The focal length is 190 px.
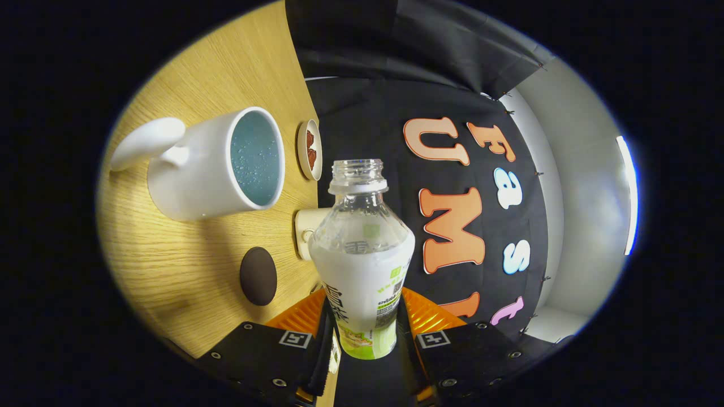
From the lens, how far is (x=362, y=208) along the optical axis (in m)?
0.09

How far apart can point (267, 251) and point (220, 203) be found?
0.20m

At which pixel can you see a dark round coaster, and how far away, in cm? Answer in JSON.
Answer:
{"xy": [258, 276], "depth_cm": 20.4}

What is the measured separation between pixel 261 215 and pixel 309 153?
0.28m

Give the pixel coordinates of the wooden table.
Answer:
(187, 265)

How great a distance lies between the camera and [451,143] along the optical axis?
73.0cm

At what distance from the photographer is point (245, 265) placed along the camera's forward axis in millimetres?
184

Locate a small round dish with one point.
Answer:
(310, 150)

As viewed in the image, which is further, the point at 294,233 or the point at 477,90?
the point at 477,90

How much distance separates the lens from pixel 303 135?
40.0 cm

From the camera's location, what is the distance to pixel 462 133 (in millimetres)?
751

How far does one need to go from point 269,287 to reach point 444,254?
591 mm

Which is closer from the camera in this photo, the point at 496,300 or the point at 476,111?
the point at 496,300

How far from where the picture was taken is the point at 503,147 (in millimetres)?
780

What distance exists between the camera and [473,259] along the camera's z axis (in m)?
0.63

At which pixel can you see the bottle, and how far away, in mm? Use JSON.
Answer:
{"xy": [362, 254], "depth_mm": 78}

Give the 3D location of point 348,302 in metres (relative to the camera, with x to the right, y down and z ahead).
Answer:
(-0.010, 0.058, 0.091)

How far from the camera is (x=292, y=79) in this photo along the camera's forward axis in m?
0.37

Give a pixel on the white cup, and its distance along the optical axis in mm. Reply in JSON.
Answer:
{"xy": [218, 164], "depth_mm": 68}

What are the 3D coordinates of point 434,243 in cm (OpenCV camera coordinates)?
(24.5, 13.4, 62.8)

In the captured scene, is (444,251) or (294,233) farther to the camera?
(444,251)

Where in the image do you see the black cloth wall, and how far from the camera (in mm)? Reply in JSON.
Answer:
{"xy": [362, 118], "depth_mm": 716}

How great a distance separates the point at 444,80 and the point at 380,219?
1.28 meters
